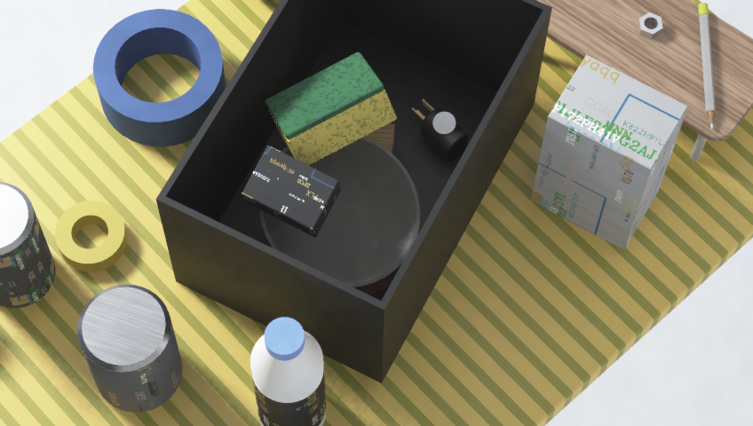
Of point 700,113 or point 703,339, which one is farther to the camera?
point 703,339

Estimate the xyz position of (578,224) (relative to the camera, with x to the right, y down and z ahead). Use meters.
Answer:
(0.177, 0.010, 1.590)

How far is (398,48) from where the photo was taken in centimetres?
166.3

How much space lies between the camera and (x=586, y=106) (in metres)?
1.460

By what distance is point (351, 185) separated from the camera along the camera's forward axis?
5.129 ft

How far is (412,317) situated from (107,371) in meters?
0.265

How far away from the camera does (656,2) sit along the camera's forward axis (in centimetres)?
161.0

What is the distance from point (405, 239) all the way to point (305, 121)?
0.141 metres

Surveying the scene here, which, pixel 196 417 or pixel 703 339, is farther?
pixel 703 339

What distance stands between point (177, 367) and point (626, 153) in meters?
0.407

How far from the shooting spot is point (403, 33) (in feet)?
5.370

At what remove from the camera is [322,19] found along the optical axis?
63.58 inches

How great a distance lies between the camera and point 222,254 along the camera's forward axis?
144.9cm

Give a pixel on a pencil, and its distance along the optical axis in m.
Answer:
(707,62), 1.576 m

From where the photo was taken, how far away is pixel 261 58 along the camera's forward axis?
1491 millimetres

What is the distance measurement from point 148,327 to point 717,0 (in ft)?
5.159

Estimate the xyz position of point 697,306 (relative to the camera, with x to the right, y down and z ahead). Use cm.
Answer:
(45.4, 13.2, 257.1)

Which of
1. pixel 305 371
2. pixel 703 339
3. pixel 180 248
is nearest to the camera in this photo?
pixel 305 371
